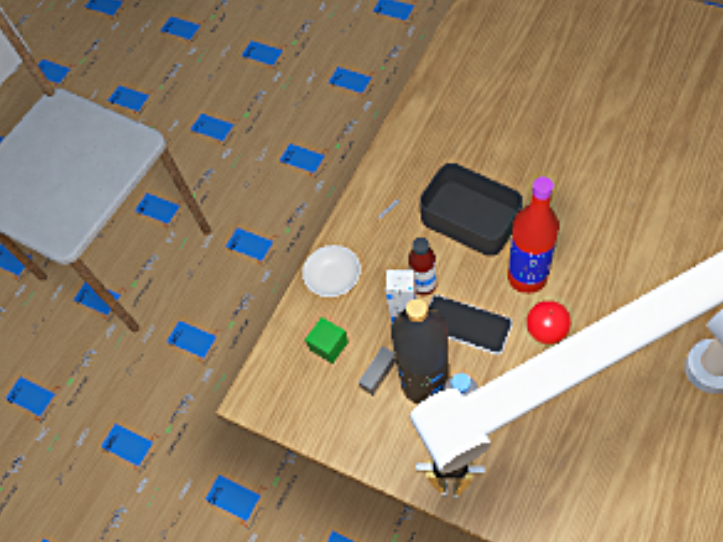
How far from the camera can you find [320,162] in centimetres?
255.3

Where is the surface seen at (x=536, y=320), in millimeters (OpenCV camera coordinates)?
(307, 89, 1362)

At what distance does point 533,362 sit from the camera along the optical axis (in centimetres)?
91.2

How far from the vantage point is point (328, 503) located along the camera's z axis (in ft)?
6.626

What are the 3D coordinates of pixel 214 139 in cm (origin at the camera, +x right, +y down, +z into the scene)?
(-49.6, -43.8, 264.7)

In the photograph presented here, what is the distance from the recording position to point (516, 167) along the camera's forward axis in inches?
62.95

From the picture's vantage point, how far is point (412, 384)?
129.6 centimetres

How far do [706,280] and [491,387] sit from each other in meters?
0.274

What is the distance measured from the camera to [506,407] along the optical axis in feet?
2.949

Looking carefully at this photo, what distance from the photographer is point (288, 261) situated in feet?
7.835

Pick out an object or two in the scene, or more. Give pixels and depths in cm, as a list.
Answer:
- bottle (419, 350): 116.8 cm
- phone (474, 325): 143.3 cm
- bin (469, 209): 156.0 cm
- bowl (330, 271): 152.7 cm

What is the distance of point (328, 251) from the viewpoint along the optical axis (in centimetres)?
152.8

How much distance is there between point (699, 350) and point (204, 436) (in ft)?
4.416

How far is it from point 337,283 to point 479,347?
30.2 centimetres
